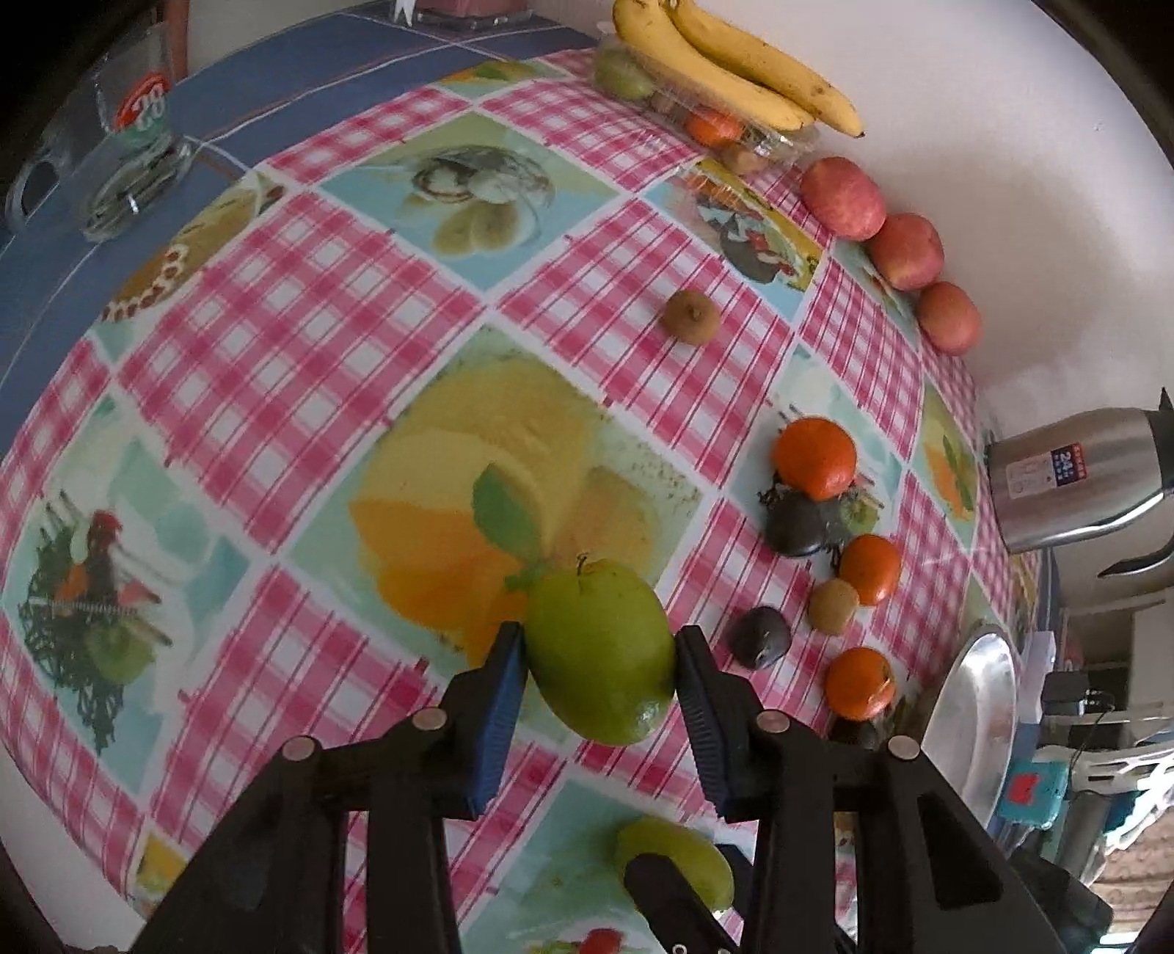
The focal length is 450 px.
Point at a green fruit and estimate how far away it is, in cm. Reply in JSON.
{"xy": [599, 652], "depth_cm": 10.2}
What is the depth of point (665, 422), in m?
0.183
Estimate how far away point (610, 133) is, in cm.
21.2
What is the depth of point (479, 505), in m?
0.150
